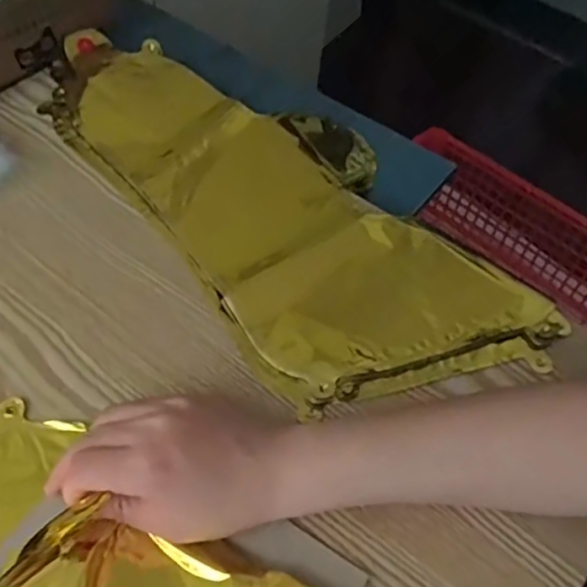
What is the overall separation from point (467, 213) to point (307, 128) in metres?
0.542

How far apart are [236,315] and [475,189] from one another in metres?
0.665

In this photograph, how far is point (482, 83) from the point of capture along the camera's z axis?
1.525 meters

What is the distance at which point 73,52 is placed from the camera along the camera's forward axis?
22.07 inches

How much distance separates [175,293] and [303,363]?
0.101 metres

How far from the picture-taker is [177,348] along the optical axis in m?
0.407

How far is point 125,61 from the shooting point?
563mm

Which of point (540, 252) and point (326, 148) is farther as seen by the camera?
point (540, 252)

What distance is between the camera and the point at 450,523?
1.157 ft

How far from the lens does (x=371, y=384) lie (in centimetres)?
39.8

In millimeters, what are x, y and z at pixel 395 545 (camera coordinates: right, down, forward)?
(55, 135, 343)

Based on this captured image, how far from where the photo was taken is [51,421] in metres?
0.368

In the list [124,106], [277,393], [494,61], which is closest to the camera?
[277,393]

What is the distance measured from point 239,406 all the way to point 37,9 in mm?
380

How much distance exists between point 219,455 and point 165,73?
0.371 metres

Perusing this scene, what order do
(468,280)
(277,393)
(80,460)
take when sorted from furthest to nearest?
(468,280), (277,393), (80,460)

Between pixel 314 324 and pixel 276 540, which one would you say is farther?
pixel 314 324

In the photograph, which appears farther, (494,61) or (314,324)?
(494,61)

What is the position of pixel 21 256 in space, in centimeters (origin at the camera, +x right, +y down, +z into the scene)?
(-18.9, -2.5, 44.0)

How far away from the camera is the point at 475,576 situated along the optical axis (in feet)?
1.109

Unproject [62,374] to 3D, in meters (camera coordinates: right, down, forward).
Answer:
(-0.141, 0.050, 0.388)

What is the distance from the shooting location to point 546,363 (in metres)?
0.414

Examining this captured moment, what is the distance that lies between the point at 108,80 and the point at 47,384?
0.293 m
